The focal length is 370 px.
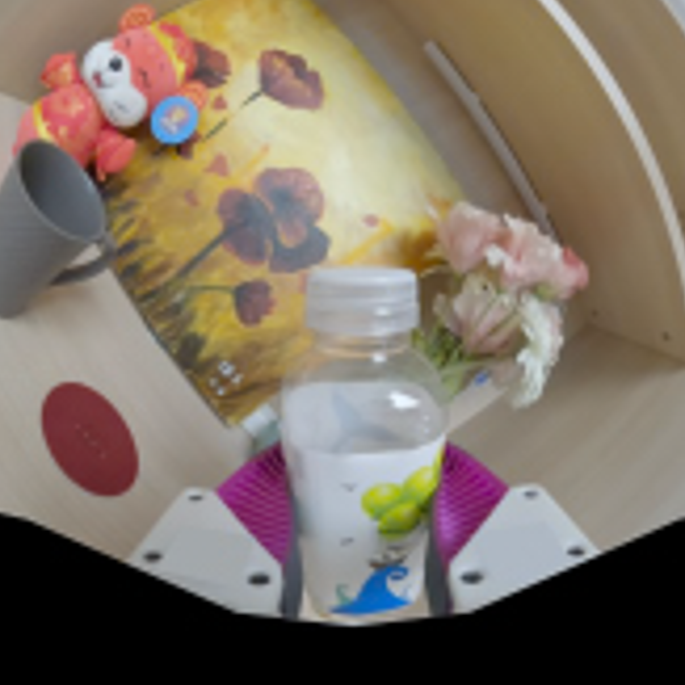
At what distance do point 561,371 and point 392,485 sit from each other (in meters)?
0.484

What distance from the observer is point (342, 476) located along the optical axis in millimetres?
104

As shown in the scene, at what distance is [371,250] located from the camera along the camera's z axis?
15.83 inches

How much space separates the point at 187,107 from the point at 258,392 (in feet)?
1.036

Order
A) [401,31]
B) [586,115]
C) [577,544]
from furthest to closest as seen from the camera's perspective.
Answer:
[401,31] > [586,115] > [577,544]

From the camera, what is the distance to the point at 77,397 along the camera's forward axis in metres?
0.221

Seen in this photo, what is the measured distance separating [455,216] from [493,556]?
31.0cm

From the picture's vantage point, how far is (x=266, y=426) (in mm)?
429

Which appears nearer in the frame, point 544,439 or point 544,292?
point 544,292

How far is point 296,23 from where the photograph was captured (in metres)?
0.338

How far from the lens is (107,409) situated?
247 millimetres

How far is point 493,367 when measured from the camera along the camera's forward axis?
42.7cm

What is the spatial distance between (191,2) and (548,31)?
0.453 m

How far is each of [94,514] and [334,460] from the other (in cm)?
19.2

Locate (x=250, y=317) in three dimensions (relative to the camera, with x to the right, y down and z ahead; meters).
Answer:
(-0.099, -0.025, 0.385)

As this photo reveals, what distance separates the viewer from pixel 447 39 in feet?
1.107

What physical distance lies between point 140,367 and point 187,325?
72 mm

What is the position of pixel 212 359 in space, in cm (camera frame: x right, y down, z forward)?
(-14.1, 2.1, 38.3)

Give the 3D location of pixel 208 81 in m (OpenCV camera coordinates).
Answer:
(-0.163, -0.298, 0.329)

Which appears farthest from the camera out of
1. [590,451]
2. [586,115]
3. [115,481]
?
[590,451]

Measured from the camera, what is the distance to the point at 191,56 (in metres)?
0.270

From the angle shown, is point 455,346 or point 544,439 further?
point 544,439

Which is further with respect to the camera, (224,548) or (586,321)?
(586,321)
